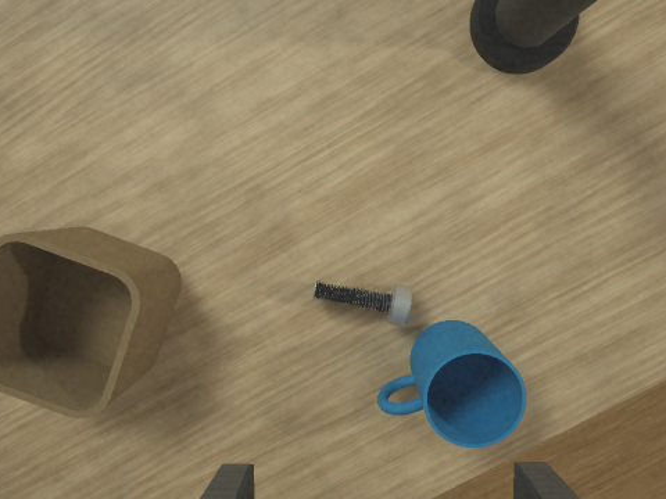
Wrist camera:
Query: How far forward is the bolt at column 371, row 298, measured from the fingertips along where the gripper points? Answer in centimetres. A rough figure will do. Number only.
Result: 28
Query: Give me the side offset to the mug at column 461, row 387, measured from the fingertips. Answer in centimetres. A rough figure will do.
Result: right: 10
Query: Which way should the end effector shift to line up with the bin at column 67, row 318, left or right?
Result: left
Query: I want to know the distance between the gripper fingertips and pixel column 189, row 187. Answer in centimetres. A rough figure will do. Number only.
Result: 36
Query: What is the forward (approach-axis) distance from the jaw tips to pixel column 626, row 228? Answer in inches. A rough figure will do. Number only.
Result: 12
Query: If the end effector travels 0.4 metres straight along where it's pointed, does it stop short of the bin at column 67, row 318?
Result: No.
